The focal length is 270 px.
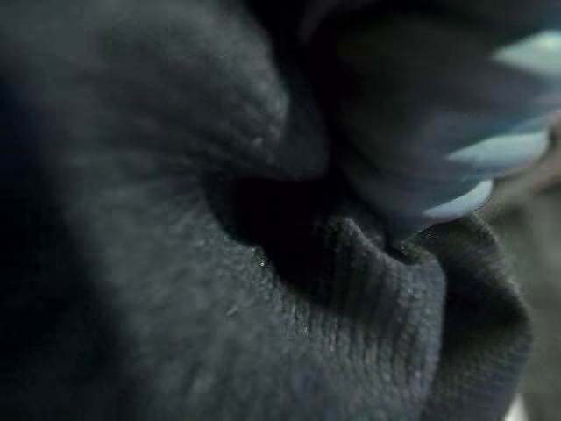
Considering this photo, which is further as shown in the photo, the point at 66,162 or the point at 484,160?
the point at 484,160

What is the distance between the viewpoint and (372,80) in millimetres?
62

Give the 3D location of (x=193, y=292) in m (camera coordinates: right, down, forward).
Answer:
(-0.018, 0.013, 0.054)

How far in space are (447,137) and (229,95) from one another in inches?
2.02

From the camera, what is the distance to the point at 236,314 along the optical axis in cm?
5.8

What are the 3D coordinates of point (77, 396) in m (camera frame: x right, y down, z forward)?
(-0.036, 0.030, 0.047)

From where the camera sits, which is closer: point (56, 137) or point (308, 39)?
point (56, 137)

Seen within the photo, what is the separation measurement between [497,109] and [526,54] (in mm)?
17

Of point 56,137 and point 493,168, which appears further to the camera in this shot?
point 493,168

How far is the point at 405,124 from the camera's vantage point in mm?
65

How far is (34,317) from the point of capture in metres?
0.039

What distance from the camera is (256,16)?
0.066 m

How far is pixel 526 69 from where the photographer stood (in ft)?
0.198

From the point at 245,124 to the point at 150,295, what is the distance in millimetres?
48

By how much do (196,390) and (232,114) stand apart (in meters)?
0.061

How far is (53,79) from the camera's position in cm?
3.6

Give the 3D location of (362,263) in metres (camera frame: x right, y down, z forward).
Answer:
(0.017, 0.008, 0.060)

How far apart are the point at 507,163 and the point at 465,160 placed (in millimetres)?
14

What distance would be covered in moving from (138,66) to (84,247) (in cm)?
3.5

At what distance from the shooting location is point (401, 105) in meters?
0.062

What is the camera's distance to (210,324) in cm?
5.4
